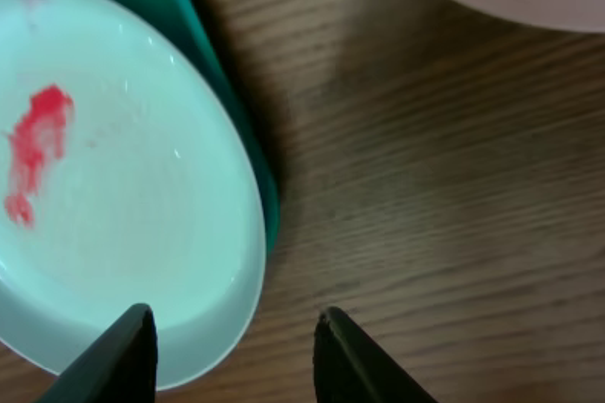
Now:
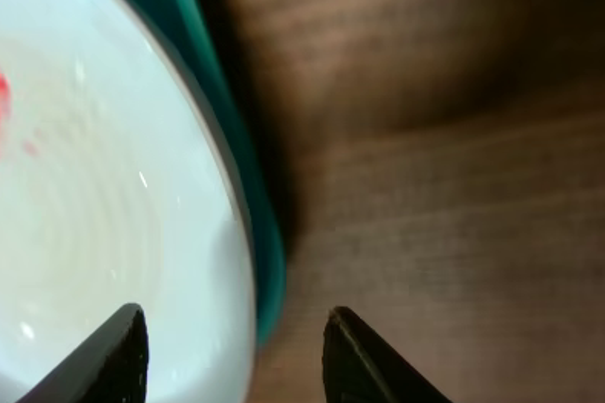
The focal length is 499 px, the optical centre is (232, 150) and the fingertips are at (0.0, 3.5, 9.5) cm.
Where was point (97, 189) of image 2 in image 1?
[144, 166]
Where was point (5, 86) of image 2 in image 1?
[71, 102]
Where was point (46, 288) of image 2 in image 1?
[107, 247]
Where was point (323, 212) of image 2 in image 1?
[300, 161]
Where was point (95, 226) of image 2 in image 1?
[143, 193]
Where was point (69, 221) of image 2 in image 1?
[124, 192]
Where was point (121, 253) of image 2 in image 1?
[164, 210]
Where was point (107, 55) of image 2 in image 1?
[146, 72]
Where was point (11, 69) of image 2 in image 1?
[75, 90]
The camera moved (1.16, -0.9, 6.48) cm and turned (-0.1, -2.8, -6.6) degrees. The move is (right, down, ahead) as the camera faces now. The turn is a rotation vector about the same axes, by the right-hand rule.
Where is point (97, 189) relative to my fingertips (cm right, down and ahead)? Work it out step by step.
Same point in image 1: (144, 166)
Lens distortion: small
Corrected for the turn = (144, 166) rotated by (0.1, 2.8, 6.6) degrees = (168, 156)
Disparity in x = 168 - 97 = 71 px
Pixels from centre = 168 - 232 = -64 px
Depth = (focal length * move right - pixels from centre * move ahead) / disparity = (499 * 1.16 - (-64) * 6.48) / 71 = (578.84 - (-414.72)) / 71 = 993.56 / 71 = 14.0 cm
Right of the camera = (x - centre x) * depth / focal length = (97 - 232) * 14.0 / 499 = -3.8 cm
Down from the camera = (y - centre y) * depth / focal length = (189 - 150) * 14.0 / 499 = 1.1 cm
Offset = (right, down, depth) - fingertips = (-3.8, 1.1, 14.0) - (0.0, 3.5, 9.5) = (-3.8, -2.4, 4.5) cm
Is that point where the fingertips would close? no
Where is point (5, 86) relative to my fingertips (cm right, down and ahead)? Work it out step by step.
Same point in image 1: (71, 102)
Lens distortion: small
Corrected for the turn = (71, 102) rotated by (0.1, 2.8, 6.6) degrees = (104, 85)
Disparity in x = 104 - 5 = 99 px
Pixels from centre = 104 - 232 = -128 px
Depth = (focal length * move right - pixels from centre * move ahead) / disparity = (499 * 1.16 - (-128) * 6.48) / 99 = (578.84 - (-829.44)) / 99 = 1408.28 / 99 = 14.2 cm
Right of the camera = (x - centre x) * depth / focal length = (5 - 232) * 14.2 / 499 = -6.5 cm
Down from the camera = (y - centre y) * depth / focal length = (86 - 150) * 14.2 / 499 = -1.8 cm
Offset = (right, down, depth) - fingertips = (-6.5, -1.8, 14.2) - (0.0, 3.5, 9.5) = (-6.5, -5.3, 4.7) cm
Is that point where the fingertips would close? no
